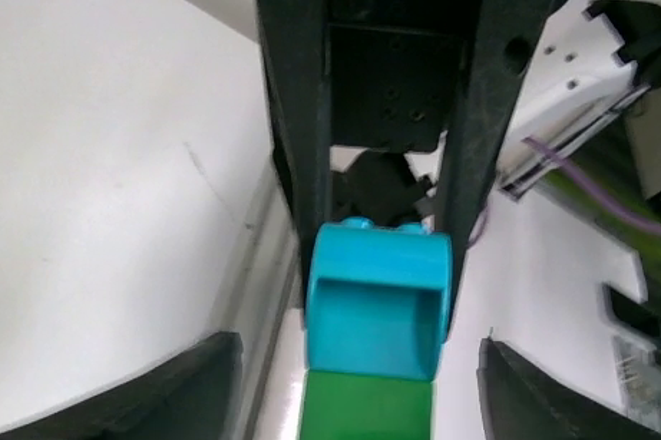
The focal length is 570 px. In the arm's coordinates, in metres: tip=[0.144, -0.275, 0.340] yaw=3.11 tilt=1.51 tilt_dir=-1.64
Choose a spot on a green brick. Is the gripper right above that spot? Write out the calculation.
Green brick: pixel (366, 417)
Going straight down, the gripper lands at: (355, 349)
Error right in the image ≈ 0.001 m
Error up in the image ≈ -0.021 m
Image right, in the arm's axes = (cos(yaw), sin(yaw)) = (cos(3.11), sin(3.11)) = (-1.000, 0.032)
Image up, in the arm's axes = (-sin(yaw), cos(yaw)) = (-0.032, -1.000)
Move = error right × image right + error up × image up = 0.001 × (-1.000, 0.032) + (-0.021) × (-0.032, -1.000) = (0.000, 0.021) m
Goal = tip + move = (0.144, -0.275) + (0.000, 0.021) = (0.144, -0.254) m
Length of the move = √(0.000² + 0.021²) = 0.021 m
Lined up (within 0.02 m)? 0.021 ≥ 0.02, so no
